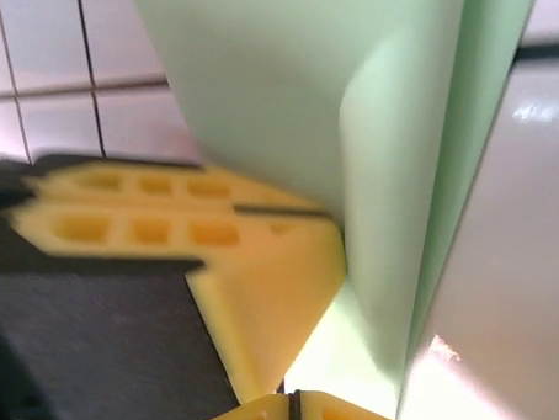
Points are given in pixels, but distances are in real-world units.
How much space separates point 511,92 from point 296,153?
52 millimetres

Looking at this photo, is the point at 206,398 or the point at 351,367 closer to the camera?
the point at 206,398

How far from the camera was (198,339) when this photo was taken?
8.3 cm

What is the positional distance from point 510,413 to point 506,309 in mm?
21

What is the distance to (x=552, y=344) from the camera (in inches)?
3.18

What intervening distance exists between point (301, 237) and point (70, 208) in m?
0.045

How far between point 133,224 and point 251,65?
0.175ft

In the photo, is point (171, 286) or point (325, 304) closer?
point (171, 286)

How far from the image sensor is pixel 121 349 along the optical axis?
0.081 meters

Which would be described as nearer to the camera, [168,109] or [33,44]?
[168,109]

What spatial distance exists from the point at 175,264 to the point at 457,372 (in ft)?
0.198

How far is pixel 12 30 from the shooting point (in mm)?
245

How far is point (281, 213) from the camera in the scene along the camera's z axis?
0.104 metres

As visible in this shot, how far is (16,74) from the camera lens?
0.838 feet

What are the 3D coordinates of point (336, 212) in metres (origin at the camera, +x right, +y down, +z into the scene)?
(0.013, 0.001, 0.112)

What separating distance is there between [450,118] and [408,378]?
0.057 m

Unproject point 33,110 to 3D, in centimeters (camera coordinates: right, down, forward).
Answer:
(-12.4, -5.0, 24.8)

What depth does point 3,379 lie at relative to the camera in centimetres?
8.6

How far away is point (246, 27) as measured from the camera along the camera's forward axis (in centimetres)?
12.2

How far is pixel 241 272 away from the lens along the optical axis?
8.3 cm

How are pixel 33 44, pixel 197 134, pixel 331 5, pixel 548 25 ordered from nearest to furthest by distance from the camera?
pixel 548 25 → pixel 331 5 → pixel 197 134 → pixel 33 44

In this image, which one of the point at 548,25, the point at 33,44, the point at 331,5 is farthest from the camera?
the point at 33,44

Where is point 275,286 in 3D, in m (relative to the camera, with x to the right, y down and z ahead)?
(-0.001, 0.014, 0.090)
